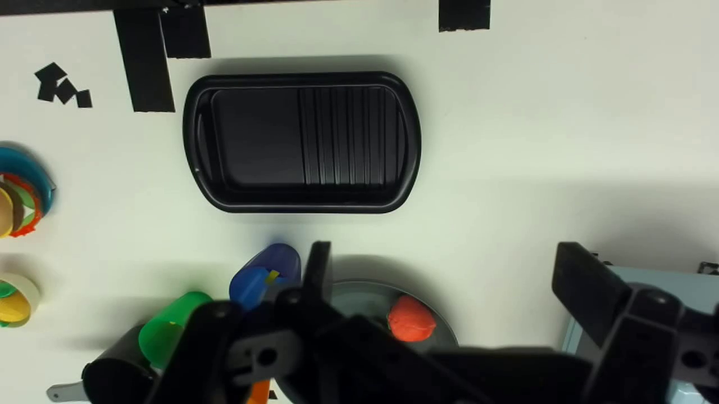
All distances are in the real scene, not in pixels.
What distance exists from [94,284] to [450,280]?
48.4 cm

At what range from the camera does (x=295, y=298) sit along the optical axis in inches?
4.44

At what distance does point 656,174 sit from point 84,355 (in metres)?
0.804

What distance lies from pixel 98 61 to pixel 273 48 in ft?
0.656

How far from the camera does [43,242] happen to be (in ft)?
1.809

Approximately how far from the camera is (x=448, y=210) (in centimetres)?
48.7

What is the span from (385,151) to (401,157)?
0.063 feet

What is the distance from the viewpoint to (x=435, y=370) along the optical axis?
7.9cm

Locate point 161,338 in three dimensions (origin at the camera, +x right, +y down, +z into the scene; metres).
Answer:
(-0.243, 0.165, 0.503)

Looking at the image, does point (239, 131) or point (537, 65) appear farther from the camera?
point (239, 131)

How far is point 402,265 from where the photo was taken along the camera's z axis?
1.705ft

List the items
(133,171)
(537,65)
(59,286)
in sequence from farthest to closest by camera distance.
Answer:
1. (59,286)
2. (133,171)
3. (537,65)

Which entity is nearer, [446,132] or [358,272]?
[446,132]

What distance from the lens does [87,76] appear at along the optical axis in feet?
1.529

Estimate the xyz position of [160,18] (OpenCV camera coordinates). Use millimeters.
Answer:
(-212, -196, 436)

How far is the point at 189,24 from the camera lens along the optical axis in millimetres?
436

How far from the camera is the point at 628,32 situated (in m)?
0.402

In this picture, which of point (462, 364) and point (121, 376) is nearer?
point (462, 364)

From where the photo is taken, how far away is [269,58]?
0.441m

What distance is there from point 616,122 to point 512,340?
30.1cm

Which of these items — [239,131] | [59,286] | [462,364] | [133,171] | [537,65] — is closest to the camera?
[462,364]

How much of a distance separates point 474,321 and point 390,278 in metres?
0.128

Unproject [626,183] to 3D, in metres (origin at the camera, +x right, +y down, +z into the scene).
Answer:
(0.294, -0.022, 0.457)
